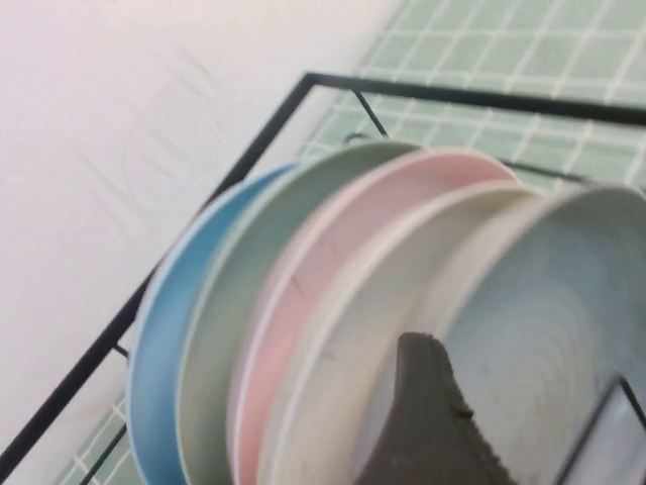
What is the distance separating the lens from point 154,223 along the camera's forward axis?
0.59 meters

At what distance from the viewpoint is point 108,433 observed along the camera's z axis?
1.834 feet

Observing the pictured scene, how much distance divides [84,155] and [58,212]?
55 millimetres

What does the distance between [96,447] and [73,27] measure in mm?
365

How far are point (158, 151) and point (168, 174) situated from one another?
2.3 cm

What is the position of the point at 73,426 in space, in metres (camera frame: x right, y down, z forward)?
(-0.222, 0.161, 0.563)

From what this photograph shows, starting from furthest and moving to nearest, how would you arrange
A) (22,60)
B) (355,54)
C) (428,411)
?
(355,54), (22,60), (428,411)

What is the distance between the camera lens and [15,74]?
0.49 metres

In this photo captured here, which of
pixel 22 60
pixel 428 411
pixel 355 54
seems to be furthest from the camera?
pixel 355 54

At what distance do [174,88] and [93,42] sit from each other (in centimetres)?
8.0

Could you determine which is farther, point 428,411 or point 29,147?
point 29,147

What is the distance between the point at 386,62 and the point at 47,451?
50.4cm

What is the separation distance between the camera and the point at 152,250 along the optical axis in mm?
592

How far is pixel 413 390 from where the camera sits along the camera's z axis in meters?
0.09

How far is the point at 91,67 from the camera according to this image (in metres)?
0.52

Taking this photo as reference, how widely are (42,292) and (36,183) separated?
9.6cm

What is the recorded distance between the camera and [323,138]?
0.63m

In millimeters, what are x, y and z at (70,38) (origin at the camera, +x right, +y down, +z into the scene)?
(-203, -175, 509)

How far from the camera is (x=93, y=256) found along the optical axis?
1.834 ft

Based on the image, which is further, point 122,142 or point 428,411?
point 122,142

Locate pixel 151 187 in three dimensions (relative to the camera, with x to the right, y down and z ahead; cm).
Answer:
(-15.5, -5.9, 57.8)

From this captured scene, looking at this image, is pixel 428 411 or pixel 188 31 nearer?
pixel 428 411

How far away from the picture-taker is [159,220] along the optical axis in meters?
0.59
